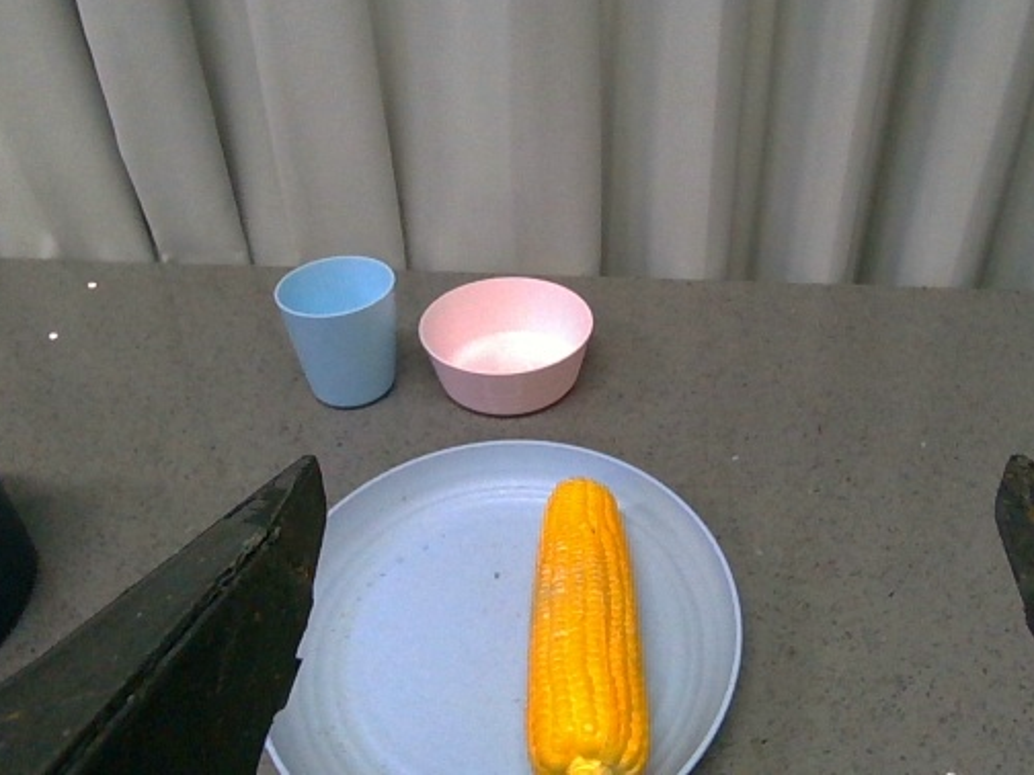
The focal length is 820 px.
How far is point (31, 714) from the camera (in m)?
0.061
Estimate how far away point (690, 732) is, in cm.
34.2
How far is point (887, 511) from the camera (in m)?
0.470
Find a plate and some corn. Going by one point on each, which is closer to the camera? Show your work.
Plate: pixel (409, 687), depth: about 37.1 cm
Corn: pixel (587, 702), depth: about 31.8 cm
Compare the depths: 31.8 < 37.1
Closer to the camera: corn
